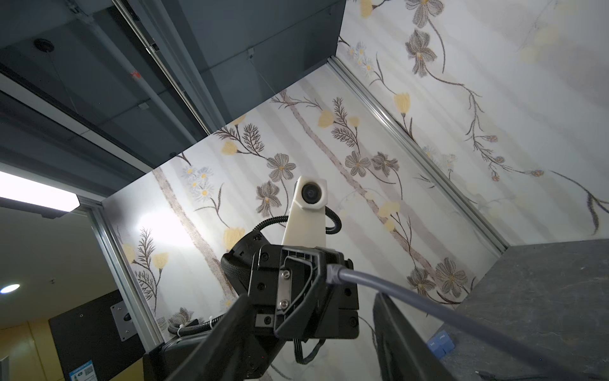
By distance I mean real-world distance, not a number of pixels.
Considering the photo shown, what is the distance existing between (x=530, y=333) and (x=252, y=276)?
56.8 centimetres

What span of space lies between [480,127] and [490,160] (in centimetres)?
10.4

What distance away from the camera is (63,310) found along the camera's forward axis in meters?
0.66

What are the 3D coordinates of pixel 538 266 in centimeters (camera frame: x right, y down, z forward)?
(58.4, 19.4, 54.5)

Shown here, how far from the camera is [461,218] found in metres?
0.78

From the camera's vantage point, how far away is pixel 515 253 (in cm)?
64.7

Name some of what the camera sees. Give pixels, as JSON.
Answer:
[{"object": "grey cable", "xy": [428, 304]}]

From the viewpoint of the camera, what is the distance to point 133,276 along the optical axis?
2.221 feet

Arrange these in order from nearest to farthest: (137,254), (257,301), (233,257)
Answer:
1. (257,301)
2. (233,257)
3. (137,254)

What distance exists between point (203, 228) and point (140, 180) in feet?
0.98

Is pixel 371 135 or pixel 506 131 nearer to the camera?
pixel 506 131

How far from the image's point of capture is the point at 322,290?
0.492 ft

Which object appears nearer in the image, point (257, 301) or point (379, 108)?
point (257, 301)

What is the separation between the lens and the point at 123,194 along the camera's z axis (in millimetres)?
762

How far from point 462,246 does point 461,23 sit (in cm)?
63.4

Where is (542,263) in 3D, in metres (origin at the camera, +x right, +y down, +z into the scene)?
(0.593, 0.187, 0.543)

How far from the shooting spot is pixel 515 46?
0.47 metres

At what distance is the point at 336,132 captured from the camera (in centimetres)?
86.3
